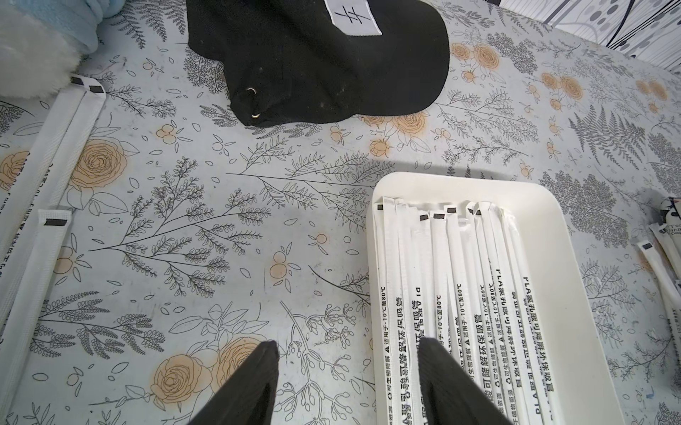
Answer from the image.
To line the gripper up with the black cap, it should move 3.2 centimeters to the left and 9.6 centimeters up.
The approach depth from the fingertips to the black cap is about 17.3 centimeters.
